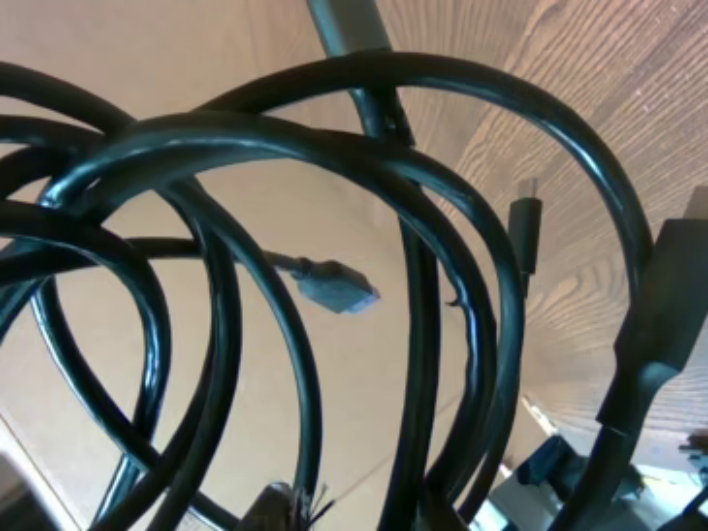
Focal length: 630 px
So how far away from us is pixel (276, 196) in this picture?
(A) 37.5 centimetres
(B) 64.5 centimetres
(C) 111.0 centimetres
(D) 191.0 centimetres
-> C
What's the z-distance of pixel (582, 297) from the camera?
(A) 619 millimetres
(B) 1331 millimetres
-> A
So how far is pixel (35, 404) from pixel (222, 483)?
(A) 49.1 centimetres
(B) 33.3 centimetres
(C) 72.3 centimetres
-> B
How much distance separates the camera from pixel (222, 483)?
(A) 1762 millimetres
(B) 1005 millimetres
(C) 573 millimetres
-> B
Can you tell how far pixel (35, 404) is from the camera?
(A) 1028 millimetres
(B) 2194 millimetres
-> A
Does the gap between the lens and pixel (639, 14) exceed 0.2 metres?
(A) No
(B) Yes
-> B
